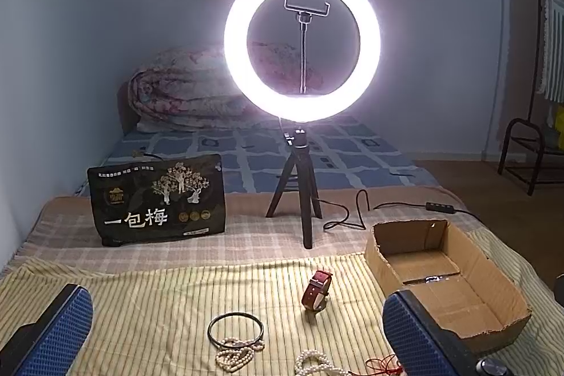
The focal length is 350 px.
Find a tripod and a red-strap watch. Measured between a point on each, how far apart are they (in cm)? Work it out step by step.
Tripod: pixel (297, 162), depth ≈ 60.9 cm
Red-strap watch: pixel (317, 292), depth ≈ 43.7 cm
Gap across the image ≈ 18.0 cm
Depth gap = 60.9 − 43.7 = 17.2 cm
Straight-line distance = √(gap across the image² + depth gap²) = √(18.0² + 17.2²) = 24.9 cm
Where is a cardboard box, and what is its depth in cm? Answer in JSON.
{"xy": [428, 258], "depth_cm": 53.8}
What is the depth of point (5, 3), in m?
0.49
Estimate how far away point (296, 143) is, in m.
0.60
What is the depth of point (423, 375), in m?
0.08
